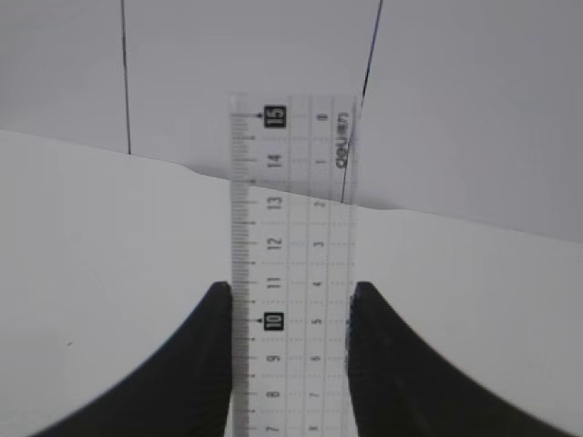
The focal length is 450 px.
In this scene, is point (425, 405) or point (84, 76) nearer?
point (425, 405)

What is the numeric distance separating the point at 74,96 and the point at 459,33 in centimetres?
64.4

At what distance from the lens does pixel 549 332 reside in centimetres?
48.0

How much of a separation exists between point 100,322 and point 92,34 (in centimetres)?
52.0

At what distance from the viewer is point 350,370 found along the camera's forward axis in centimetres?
11.1

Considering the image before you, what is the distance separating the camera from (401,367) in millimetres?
78

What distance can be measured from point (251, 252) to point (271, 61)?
0.624 metres

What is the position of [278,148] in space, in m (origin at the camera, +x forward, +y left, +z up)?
(0.109, 0.004, 0.013)

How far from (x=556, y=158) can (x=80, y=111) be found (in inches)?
30.97

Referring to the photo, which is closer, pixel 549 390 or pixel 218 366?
pixel 218 366

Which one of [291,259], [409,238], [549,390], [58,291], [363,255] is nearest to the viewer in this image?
[291,259]

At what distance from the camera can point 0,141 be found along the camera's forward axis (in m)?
0.811

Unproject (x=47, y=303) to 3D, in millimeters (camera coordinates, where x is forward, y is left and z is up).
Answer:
(451, 245, -102)

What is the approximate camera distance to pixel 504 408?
0.066 metres

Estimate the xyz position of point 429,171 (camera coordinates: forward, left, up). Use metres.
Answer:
(0.708, -0.215, 0.047)

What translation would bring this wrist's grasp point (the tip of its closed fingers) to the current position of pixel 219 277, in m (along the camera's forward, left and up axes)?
(0.396, 0.084, -0.063)

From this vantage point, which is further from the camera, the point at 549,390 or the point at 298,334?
the point at 549,390

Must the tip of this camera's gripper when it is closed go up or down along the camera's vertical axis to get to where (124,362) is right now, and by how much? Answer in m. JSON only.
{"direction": "down", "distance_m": 0.116}

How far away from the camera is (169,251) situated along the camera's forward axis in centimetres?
55.4

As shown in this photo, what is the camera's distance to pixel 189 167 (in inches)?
31.75

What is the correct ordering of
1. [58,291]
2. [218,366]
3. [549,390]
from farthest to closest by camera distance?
1. [58,291]
2. [549,390]
3. [218,366]

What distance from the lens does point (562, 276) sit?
0.589 metres

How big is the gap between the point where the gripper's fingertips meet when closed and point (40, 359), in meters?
0.360

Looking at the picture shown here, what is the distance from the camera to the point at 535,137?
0.651 metres

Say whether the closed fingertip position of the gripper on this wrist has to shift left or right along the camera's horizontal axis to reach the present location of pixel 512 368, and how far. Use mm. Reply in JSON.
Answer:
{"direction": "right", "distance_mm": 209}

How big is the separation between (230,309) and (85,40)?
780 millimetres

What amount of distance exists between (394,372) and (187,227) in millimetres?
558
